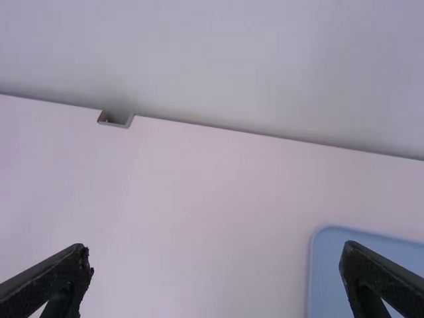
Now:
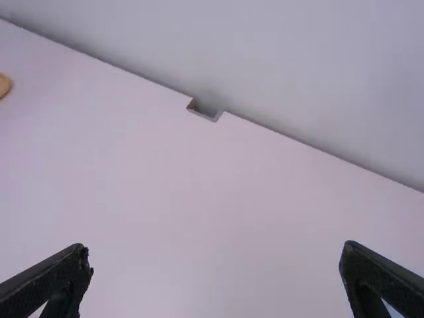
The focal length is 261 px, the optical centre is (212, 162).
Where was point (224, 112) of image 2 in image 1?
[136, 117]
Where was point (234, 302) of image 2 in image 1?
[172, 294]
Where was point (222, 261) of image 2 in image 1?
[155, 258]
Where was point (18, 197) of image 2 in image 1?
out of view
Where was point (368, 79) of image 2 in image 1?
[240, 55]
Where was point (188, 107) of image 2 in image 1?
[99, 120]
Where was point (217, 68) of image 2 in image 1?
[112, 76]
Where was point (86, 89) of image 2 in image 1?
out of view
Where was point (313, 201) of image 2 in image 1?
[231, 179]
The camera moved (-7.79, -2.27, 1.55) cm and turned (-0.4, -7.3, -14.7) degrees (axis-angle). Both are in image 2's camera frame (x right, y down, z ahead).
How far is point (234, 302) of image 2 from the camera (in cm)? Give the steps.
In image 1: (172, 294)
Lens distortion: small
With the camera's turn undone = (172, 294) rotated by (0.4, 7.3, 14.7) degrees = (174, 279)
Shift in x = 174 - 234 = -60 px
Pixels from centre = 174 - 212 = -38 px
Depth = (focal length × move right - pixels from centre × move ahead) / shift = (261 × (-7.79) - (-38) × 1.55) / (-60) = (-2033.19 - (-58.9)) / (-60) = -1974.29 / (-60) = 32.9 cm
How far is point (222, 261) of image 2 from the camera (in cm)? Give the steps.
In image 1: (155, 258)
Lens distortion: small
With the camera's turn undone = (155, 258) rotated by (0.4, 7.3, 14.7) degrees = (167, 241)
Shift in x = 167 - 222 = -55 px
Pixels from centre = 167 - 212 = -45 px
Depth = (focal length × move right - pixels from centre × move ahead) / shift = (261 × (-7.79) - (-45) × 1.55) / (-55) = (-2033.19 - (-69.75)) / (-55) = -1963.44 / (-55) = 35.7 cm
